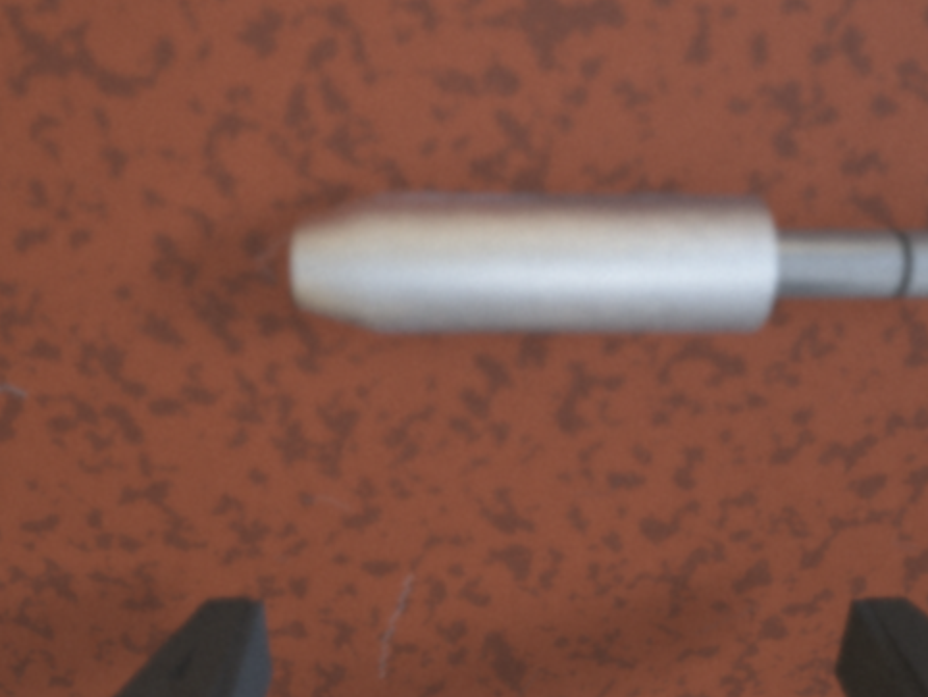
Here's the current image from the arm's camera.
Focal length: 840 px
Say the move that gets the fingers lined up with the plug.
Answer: right by 0.2 inches and up by 1.8 inches
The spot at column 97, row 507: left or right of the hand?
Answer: left
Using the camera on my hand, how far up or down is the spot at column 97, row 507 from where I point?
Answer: up by 0.5 inches
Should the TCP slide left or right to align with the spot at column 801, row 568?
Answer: right
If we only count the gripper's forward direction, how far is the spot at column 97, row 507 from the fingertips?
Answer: 0.3 inches
